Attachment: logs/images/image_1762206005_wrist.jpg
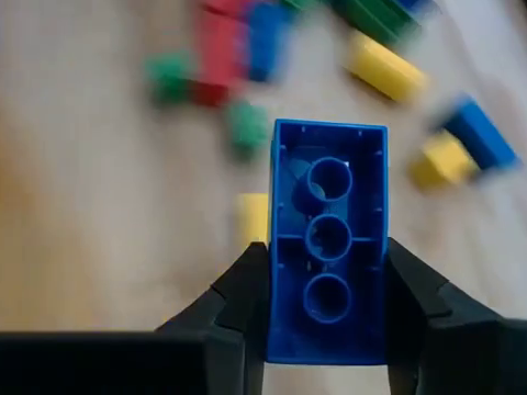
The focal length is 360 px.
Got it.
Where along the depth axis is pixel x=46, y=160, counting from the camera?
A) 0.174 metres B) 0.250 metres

B)

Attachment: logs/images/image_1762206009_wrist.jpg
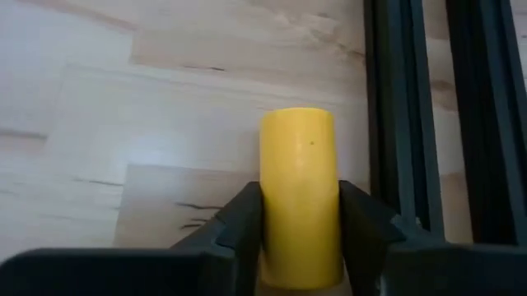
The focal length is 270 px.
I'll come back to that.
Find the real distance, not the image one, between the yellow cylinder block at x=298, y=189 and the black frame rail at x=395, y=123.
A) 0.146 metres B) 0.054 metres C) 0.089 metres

B)

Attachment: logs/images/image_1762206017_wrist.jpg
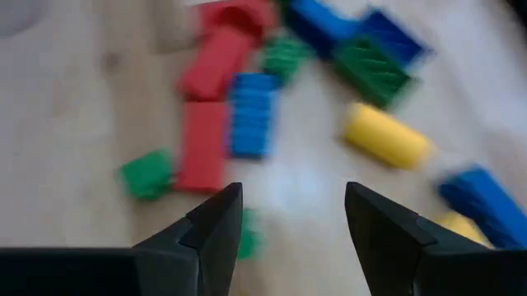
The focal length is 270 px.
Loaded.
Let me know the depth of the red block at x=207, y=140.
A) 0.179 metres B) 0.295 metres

A)

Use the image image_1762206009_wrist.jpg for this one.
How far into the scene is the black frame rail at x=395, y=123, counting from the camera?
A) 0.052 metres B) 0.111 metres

B)

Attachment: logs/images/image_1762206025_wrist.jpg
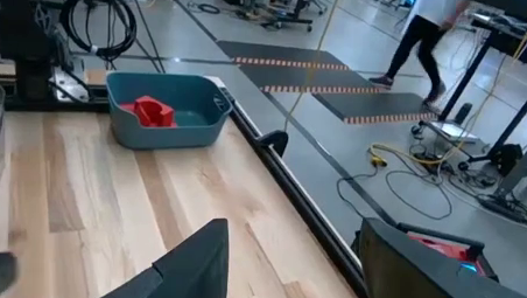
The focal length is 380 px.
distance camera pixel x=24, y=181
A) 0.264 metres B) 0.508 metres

B)

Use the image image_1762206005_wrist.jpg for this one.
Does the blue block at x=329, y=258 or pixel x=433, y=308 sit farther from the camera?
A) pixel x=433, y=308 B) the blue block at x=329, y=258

B)

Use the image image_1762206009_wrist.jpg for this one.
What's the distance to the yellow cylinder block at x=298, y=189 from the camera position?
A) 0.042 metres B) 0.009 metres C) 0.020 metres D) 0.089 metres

D)

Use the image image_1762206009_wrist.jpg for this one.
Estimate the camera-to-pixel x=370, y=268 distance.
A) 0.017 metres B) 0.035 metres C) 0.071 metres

C)

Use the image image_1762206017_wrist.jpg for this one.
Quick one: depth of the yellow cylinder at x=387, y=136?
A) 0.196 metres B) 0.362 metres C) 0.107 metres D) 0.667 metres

A)

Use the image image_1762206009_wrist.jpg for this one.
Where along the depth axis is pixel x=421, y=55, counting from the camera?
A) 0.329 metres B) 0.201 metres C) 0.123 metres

C)

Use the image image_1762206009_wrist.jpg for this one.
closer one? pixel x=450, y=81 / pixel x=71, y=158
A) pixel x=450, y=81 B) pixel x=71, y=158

B)

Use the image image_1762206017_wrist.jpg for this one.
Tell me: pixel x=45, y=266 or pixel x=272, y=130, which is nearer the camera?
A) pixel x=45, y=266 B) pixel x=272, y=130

A)

